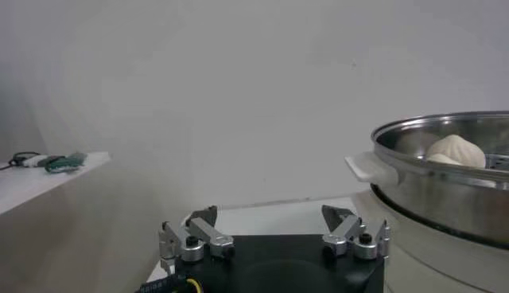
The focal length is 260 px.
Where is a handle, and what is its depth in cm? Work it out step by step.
Location: (371, 171)
Edge pixels: (347, 163), (397, 172)
Apparent span = √((397 - 347)² + (172 - 163)²) = 51 px
True span ≈ 6.7 cm
Distance = focal length · true span / apparent span = 260 · 6.7 / 51 = 34.2 cm
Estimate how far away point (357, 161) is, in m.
0.35
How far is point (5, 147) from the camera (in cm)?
67.4
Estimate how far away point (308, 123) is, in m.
0.63
